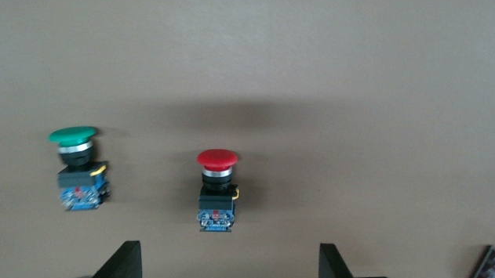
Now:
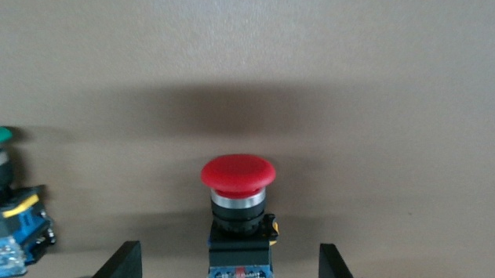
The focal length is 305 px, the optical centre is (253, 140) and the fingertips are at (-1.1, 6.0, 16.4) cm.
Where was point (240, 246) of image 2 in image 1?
[216, 198]
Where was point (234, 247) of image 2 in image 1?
[212, 198]
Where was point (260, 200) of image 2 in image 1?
[228, 173]
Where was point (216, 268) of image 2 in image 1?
[203, 210]
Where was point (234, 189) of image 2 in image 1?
[214, 166]
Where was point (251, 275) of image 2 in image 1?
[221, 215]
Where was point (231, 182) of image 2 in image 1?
[213, 163]
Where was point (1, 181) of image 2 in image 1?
[87, 157]
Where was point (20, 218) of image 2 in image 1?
[96, 177]
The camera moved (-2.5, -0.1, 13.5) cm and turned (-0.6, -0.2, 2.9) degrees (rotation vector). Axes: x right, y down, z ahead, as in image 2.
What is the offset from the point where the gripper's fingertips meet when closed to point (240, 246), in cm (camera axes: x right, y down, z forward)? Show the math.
In image 1: (216, 198)
Lens distortion: small
Without the rotation = (216, 198) rotated by (0.6, 0.2, -2.9) degrees = (220, 196)
Disparity in y = 196 - 246 = -50 px
Pixels from centre = 196 - 140 = 56 px
Depth = (focal length * move down - pixels from centre * move ahead) / disparity = (305 * (-0.1) - 56 * 13.5) / (-50) = (-30.5 - 756) / (-50) = -786.5 / (-50) = 15.7 cm
Right of the camera = (x - centre x) * depth / focal length = (240 - 253) * 15.7 / 305 = -0.7 cm
Down from the camera = (y - centre y) * depth / focal length = (246 - 140) * 15.7 / 305 = 5.5 cm
Offset = (right, down, depth) - fingertips = (-0.7, 5.5, 15.7) - (-1.1, 6.0, 16.4) = (0.4, -0.5, -0.7) cm
Between the fingers? yes
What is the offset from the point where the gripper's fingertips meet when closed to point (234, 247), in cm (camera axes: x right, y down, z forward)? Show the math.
In image 1: (212, 198)
Lens distortion: small
Without the rotation = (212, 198) rotated by (0.6, 0.2, -2.9) degrees = (216, 197)
Disparity in y = 197 - 247 = -50 px
Pixels from centre = 197 - 140 = 57 px
Depth = (focal length * move down - pixels from centre * move ahead) / disparity = (305 * (-0.1) - 57 * 13.5) / (-50) = (-30.5 - 769.5) / (-50) = -800 / (-50) = 16.0 cm
Right of the camera = (x - centre x) * depth / focal length = (234 - 253) * 16.0 / 305 = -1.0 cm
Down from the camera = (y - centre y) * depth / focal length = (247 - 140) * 16.0 / 305 = 5.6 cm
Offset = (right, down, depth) - fingertips = (-1.0, 5.6, 16.0) - (-1.1, 6.0, 16.4) = (0.1, -0.4, -0.4) cm
Between the fingers? yes
